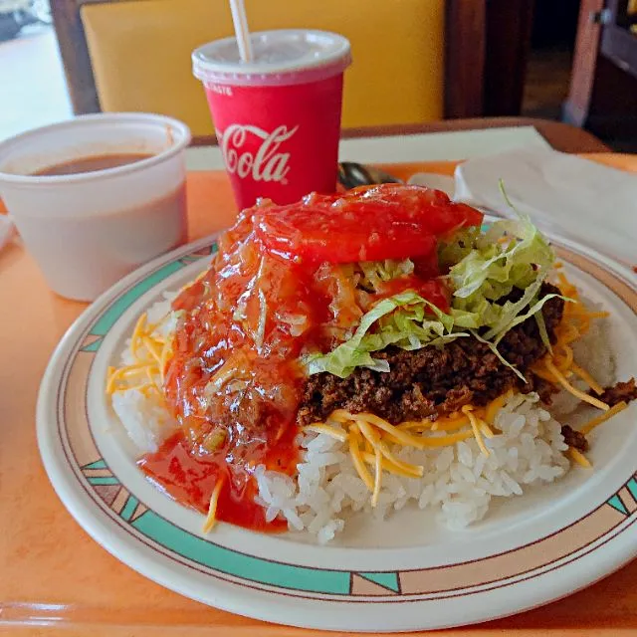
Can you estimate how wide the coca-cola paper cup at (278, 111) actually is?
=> My estimate is 3.2in.
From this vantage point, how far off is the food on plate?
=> 13.9in.
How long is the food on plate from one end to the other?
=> around 7.0in
